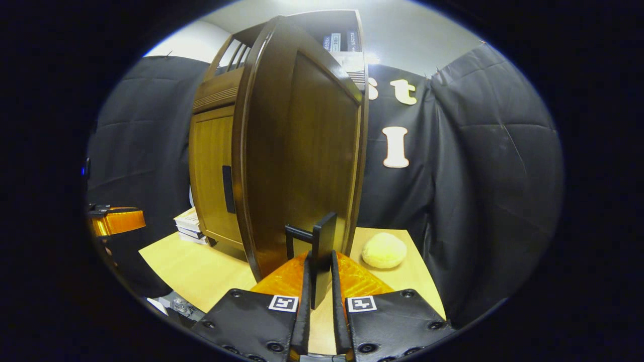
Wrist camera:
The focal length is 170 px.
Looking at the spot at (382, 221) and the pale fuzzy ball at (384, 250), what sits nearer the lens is the pale fuzzy ball at (384, 250).
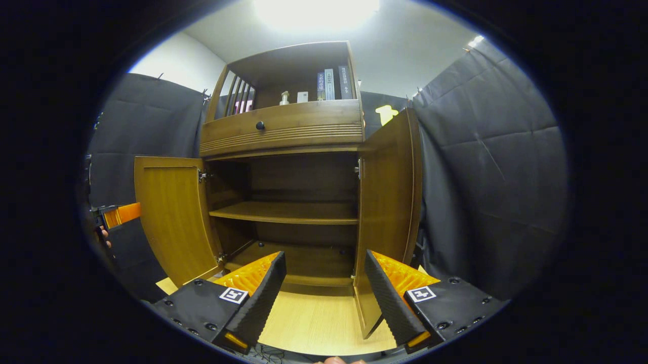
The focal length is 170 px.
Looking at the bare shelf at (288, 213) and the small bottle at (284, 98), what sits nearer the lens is the bare shelf.
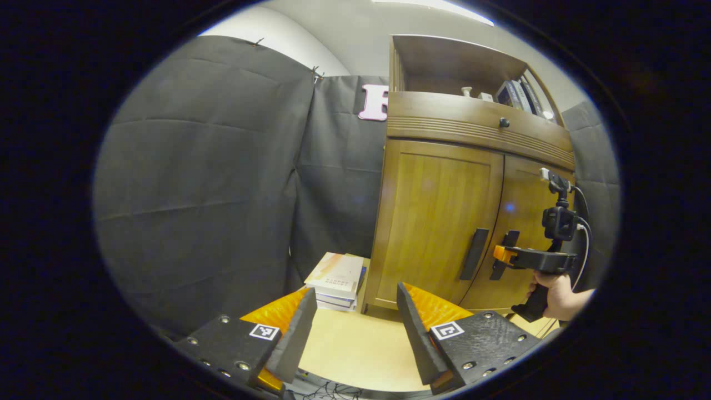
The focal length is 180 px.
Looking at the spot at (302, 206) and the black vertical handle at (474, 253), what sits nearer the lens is the black vertical handle at (474, 253).
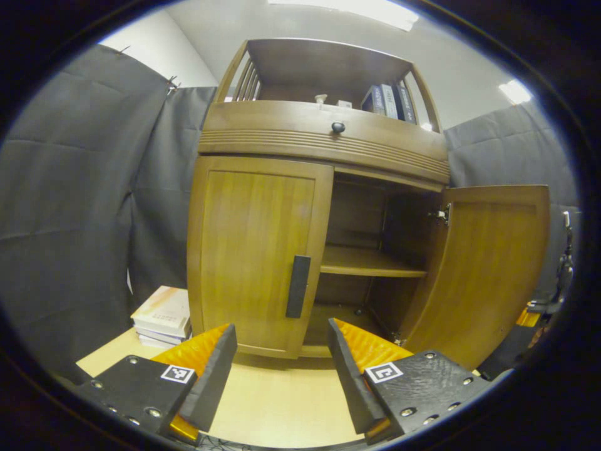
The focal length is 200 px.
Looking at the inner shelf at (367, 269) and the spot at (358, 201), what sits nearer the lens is the inner shelf at (367, 269).
